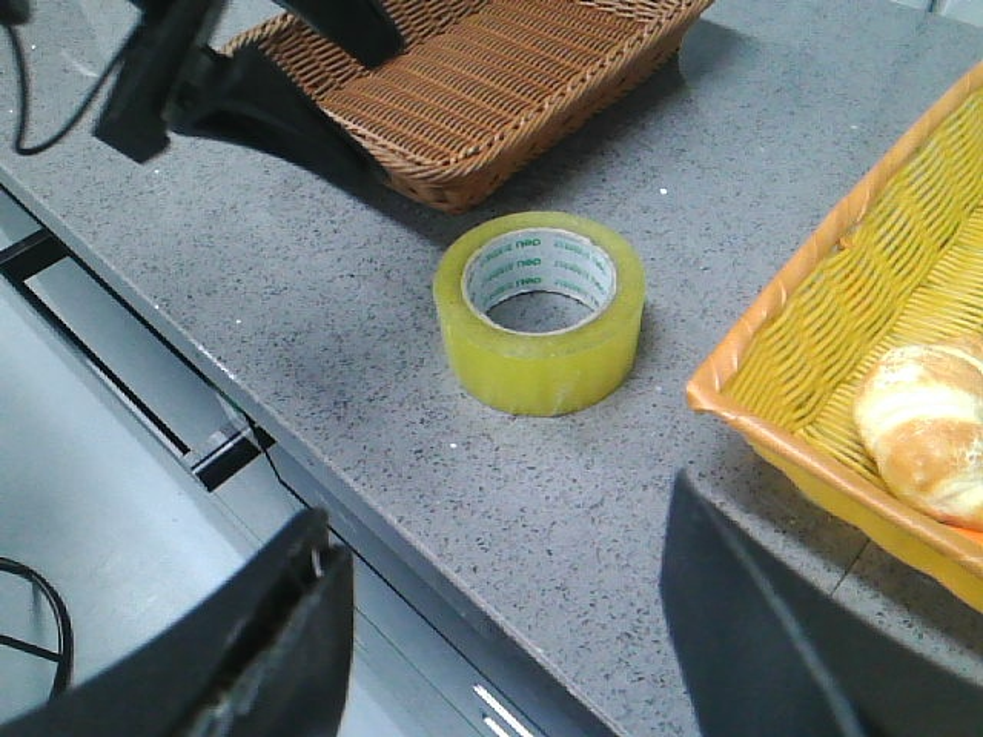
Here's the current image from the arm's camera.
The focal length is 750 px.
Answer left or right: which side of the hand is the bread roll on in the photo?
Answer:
right
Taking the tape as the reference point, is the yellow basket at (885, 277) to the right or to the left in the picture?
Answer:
right
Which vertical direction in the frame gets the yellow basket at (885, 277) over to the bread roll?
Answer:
down
